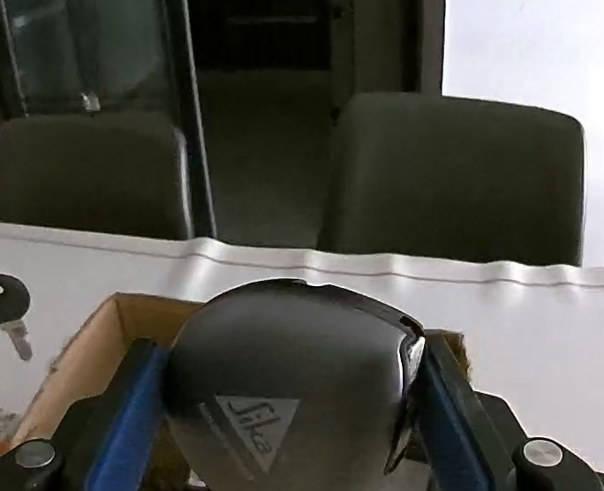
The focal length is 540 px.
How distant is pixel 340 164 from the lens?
2.566 ft

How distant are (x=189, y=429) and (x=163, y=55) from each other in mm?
1583

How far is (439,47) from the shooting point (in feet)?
4.117

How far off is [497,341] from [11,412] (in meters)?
0.470

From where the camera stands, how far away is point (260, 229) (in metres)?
1.937

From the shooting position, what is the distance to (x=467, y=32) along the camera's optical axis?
121.8 centimetres

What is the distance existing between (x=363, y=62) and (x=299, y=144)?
3.201 ft

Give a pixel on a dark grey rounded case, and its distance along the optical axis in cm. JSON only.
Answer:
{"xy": [279, 413], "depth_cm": 9.6}

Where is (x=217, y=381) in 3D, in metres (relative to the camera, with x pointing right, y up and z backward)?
(-0.016, -0.026, -0.099)

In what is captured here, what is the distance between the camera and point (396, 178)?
0.759m

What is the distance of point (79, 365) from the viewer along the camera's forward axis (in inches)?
12.37

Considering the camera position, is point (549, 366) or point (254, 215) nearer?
point (549, 366)

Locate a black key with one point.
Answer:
(1, 298)

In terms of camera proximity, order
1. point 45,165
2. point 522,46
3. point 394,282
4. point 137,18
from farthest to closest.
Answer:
point 137,18, point 522,46, point 45,165, point 394,282

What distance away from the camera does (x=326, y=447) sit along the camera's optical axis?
0.314ft

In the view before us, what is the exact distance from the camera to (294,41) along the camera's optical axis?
3.027 metres

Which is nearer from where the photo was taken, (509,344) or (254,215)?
(509,344)

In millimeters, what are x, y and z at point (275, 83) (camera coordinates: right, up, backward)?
(-155, 974, -3184)

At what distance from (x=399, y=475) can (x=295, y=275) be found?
11.27 inches
